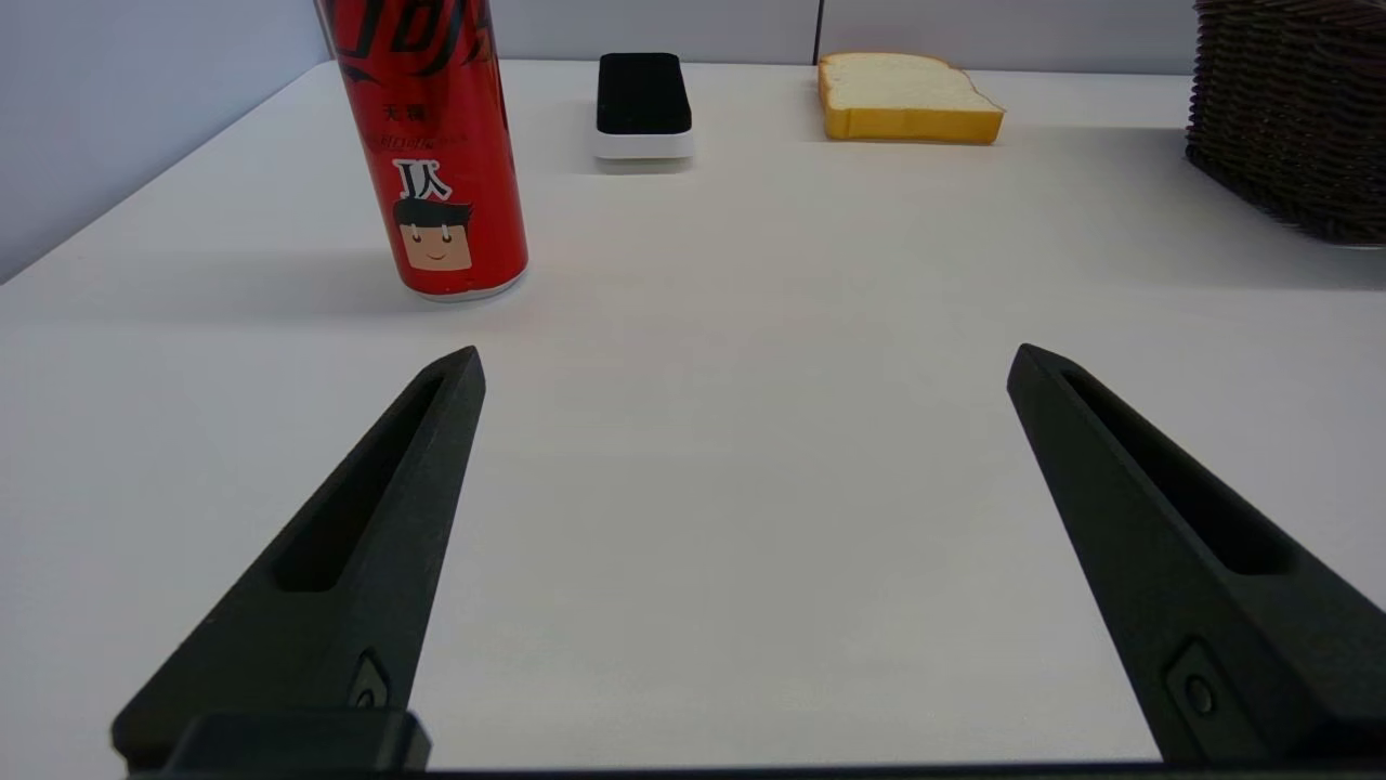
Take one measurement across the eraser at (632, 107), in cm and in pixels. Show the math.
Actual size: about 6.3 cm
Edges: (596, 107), (690, 107)
Apparent size = 690 - 596 = 94 px
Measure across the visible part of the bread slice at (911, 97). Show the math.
Actual size: about 11.7 cm
Edges: (819, 95), (991, 100)
Apparent size = sqrt((991 - 819)^2 + (100 - 95)^2) = 172 px
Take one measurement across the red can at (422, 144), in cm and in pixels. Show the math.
Actual size: about 5.7 cm
Edges: (365, 154), (509, 131)
Apparent size = sqrt((509 - 365)^2 + (154 - 131)^2) = 146 px
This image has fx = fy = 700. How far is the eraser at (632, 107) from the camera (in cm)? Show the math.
Depth = focal length * actual size / apparent size = 700 * 6.3 / 94 = 46.9 cm
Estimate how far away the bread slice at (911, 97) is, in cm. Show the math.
Depth = focal length * actual size / apparent size = 700 * 11.7 / 172 = 47.6 cm
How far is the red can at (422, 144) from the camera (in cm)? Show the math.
Depth = focal length * actual size / apparent size = 700 * 5.7 / 146 = 27.3 cm
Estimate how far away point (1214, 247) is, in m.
0.375
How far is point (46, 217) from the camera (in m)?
0.355
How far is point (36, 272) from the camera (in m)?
0.336
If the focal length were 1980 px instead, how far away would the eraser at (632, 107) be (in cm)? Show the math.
Depth = focal length * actual size / apparent size = 1980 * 6.3 / 94 = 132.7 cm
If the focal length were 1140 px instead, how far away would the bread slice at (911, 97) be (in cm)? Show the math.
Depth = focal length * actual size / apparent size = 1140 * 11.7 / 172 = 77.5 cm
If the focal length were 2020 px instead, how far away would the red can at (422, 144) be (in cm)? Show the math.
Depth = focal length * actual size / apparent size = 2020 * 5.7 / 146 = 78.9 cm
